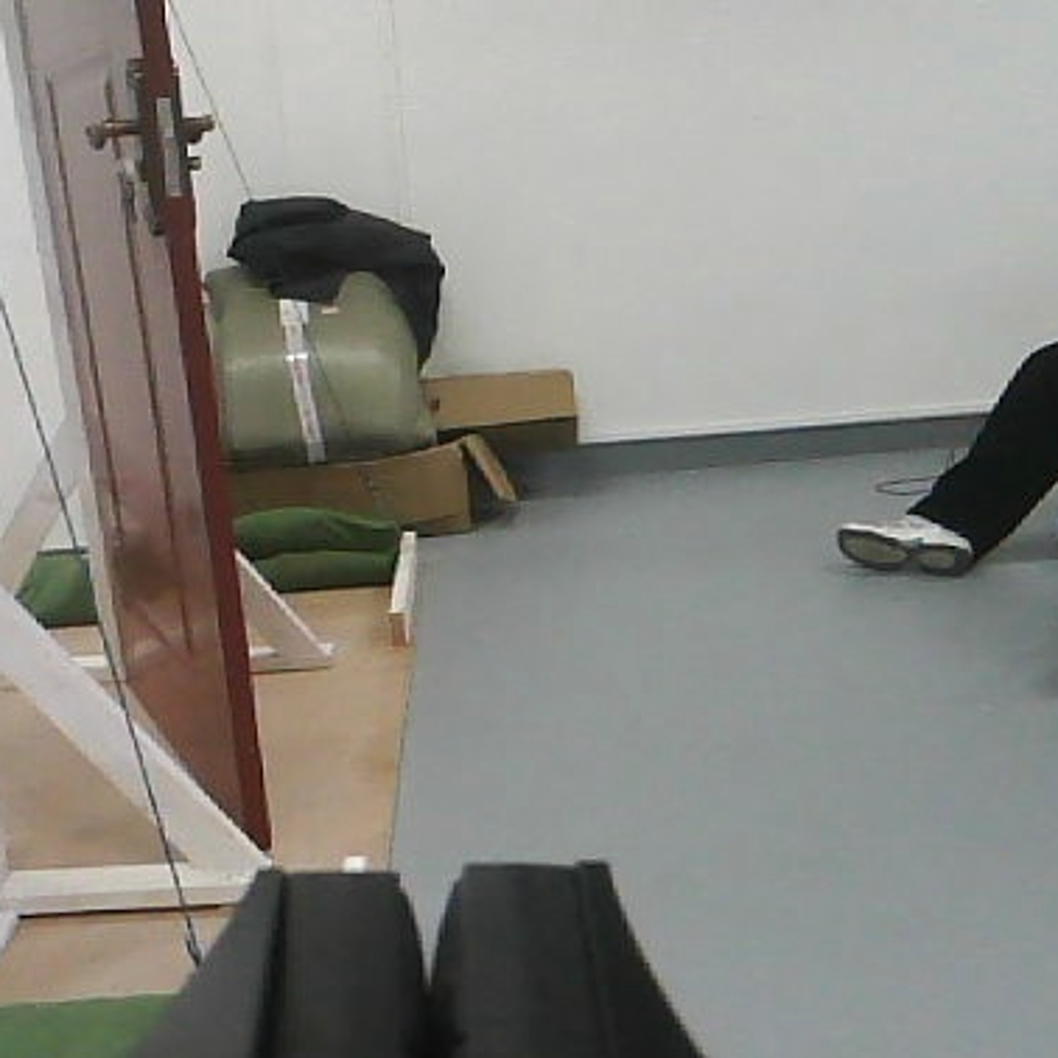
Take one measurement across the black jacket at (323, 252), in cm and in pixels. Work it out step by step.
Real size: about 59.5 cm
Opposite edges: (240, 215), (437, 303)
Apparent size = sqrt((437 - 240)^2 + (303 - 215)^2) = 216 px
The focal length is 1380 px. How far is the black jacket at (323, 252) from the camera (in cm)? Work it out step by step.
Depth = focal length * real size / apparent size = 1380 * 59.5 / 216 = 380.1 cm
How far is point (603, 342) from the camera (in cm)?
414.1
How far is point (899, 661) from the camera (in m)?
2.625
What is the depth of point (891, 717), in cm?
238.7
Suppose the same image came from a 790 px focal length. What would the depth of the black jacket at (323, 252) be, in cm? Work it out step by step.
Depth = focal length * real size / apparent size = 790 * 59.5 / 216 = 217.6 cm
